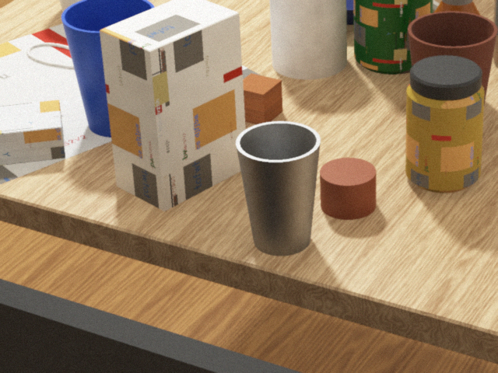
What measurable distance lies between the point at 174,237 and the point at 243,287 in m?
0.07

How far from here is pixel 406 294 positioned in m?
1.08

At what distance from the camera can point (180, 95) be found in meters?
1.16

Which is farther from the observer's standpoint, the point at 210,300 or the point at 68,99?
the point at 210,300

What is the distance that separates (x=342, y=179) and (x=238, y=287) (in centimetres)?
12.7

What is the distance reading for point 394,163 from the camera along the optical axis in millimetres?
1253

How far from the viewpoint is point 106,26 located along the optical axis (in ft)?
4.37

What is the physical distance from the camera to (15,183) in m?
1.25

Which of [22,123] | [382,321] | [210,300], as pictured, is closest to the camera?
[382,321]

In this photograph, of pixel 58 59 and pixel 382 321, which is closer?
pixel 382 321

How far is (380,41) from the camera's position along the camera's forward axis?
54.58 inches

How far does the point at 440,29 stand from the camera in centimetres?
128.3

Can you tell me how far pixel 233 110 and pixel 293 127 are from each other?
103mm

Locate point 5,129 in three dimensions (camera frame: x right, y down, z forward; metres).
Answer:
(-0.224, -0.052, 1.272)

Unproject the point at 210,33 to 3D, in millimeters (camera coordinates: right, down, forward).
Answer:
(-32, -129, 1163)

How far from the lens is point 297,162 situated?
107.9 centimetres

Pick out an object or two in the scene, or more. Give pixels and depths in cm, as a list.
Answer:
- jar (444, 123): 116.3 cm
- cylinder (348, 188): 115.8 cm

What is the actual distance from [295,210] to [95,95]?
11.05 inches
